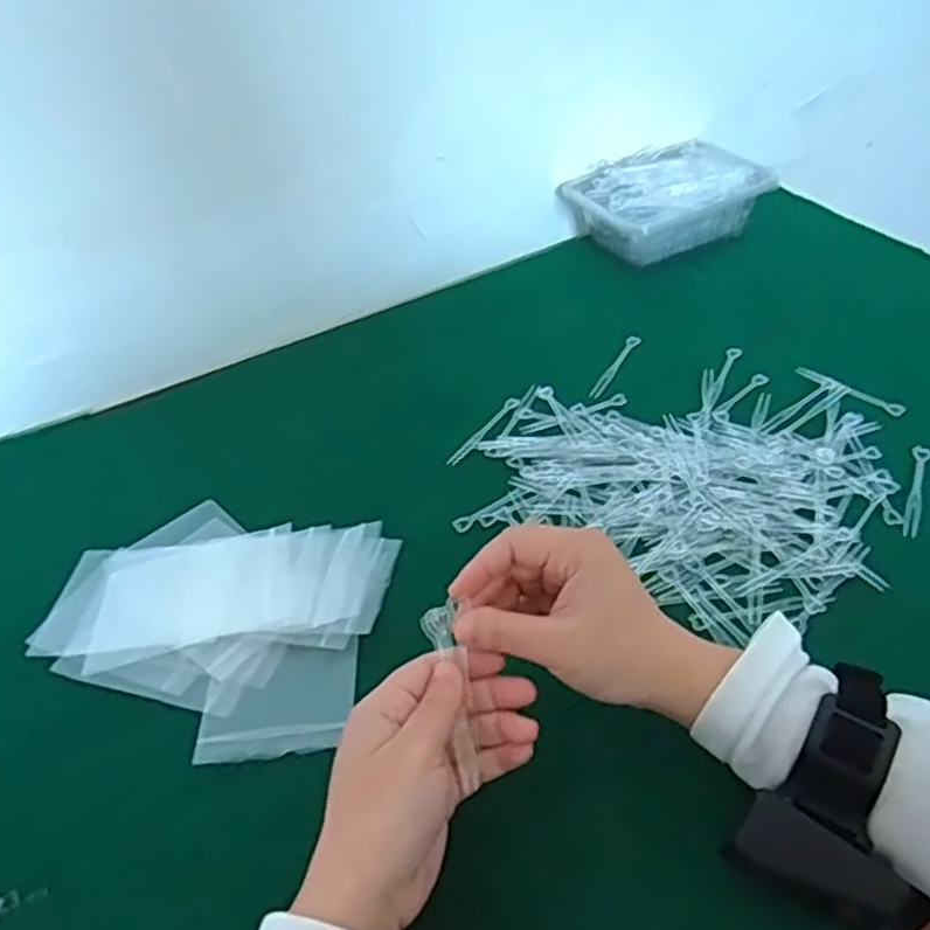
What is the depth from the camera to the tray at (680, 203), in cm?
79.0
